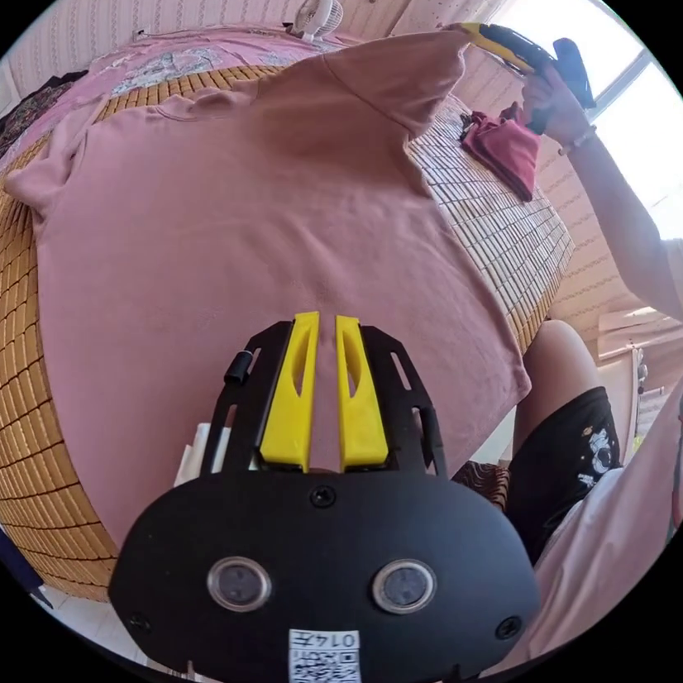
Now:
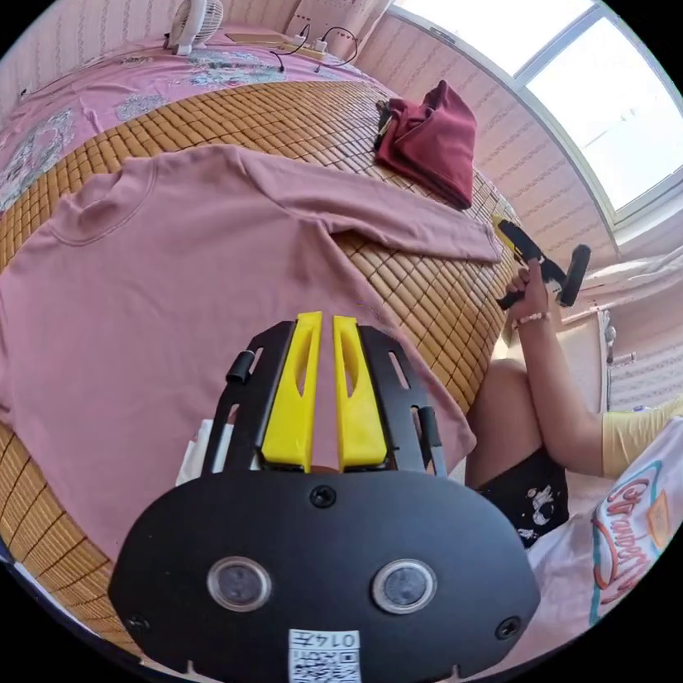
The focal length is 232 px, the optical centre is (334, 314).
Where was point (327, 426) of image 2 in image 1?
[447, 271]
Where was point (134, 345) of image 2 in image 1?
[315, 174]
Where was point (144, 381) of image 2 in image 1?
[320, 194]
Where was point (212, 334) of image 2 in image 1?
[375, 188]
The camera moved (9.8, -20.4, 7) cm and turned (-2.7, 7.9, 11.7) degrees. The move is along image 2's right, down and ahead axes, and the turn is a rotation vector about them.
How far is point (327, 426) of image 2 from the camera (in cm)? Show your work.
Match in image 1: (447, 271)
Lens distortion: too large to triangulate
Depth by eye ≈ 21.6 cm
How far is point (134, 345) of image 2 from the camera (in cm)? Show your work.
Match in image 1: (315, 174)
Lens distortion: too large to triangulate
Depth by eye ≈ 17.3 cm
